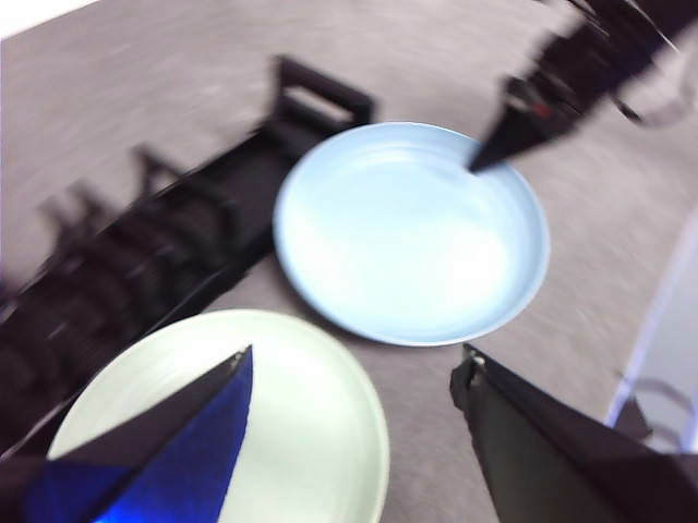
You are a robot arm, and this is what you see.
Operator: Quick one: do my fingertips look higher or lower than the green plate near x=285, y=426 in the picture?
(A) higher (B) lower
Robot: A
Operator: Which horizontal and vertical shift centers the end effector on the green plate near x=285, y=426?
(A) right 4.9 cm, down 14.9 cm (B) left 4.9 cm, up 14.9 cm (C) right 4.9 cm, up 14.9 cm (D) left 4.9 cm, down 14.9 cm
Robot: D
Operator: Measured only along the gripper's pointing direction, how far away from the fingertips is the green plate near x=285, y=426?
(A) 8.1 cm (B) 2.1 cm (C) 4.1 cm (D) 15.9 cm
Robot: D
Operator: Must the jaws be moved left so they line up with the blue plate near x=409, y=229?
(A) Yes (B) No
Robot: B
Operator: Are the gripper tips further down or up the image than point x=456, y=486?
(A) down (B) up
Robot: B
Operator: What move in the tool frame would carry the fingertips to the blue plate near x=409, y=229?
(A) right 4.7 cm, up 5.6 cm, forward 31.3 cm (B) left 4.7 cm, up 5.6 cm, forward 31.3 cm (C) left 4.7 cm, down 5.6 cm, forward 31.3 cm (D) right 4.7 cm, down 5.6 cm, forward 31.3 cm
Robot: D
